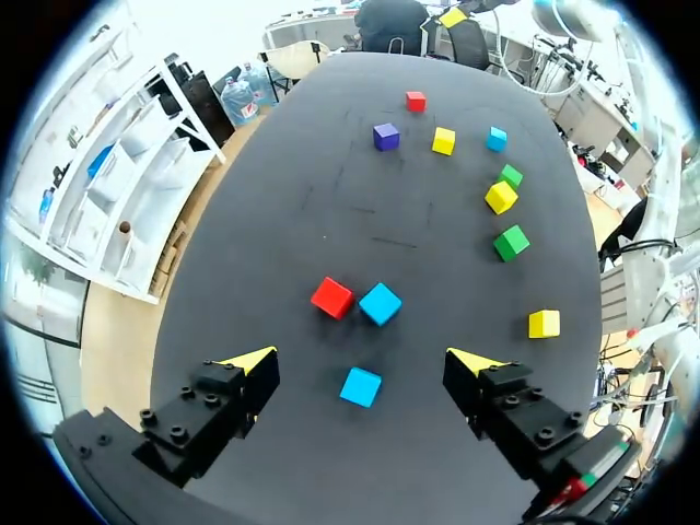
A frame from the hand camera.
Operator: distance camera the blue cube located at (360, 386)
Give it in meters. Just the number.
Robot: 0.193
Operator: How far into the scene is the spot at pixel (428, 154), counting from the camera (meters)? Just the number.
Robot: 0.315
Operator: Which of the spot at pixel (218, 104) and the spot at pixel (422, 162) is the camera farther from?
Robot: spot at pixel (218, 104)
